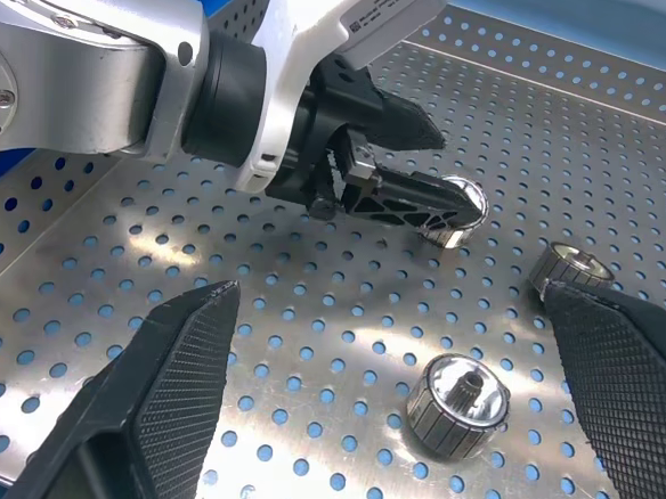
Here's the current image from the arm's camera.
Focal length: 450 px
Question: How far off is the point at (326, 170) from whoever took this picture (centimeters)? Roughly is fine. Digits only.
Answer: 19

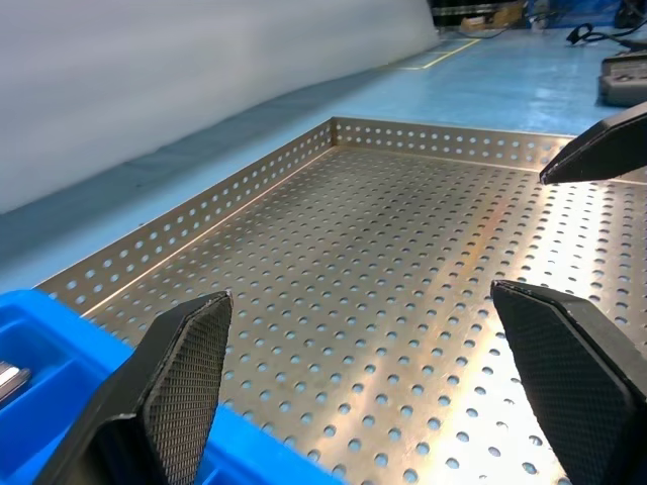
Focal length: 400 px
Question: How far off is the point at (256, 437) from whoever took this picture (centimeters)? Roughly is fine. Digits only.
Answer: 15

